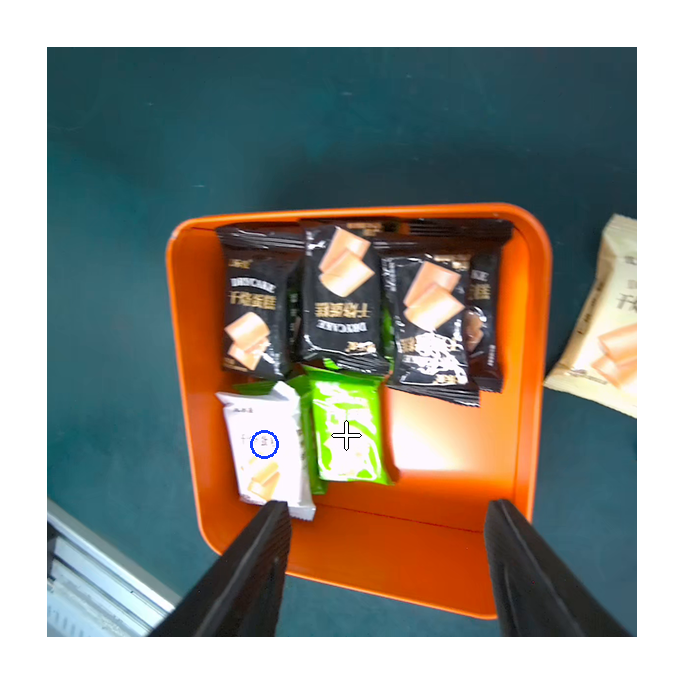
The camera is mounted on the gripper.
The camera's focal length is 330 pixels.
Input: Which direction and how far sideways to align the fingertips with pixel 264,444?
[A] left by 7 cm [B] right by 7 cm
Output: A
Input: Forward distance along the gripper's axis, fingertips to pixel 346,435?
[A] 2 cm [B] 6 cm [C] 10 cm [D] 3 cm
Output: C
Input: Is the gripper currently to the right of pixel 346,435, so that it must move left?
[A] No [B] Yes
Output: B
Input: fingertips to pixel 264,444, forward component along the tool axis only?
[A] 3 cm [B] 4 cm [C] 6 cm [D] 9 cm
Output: D
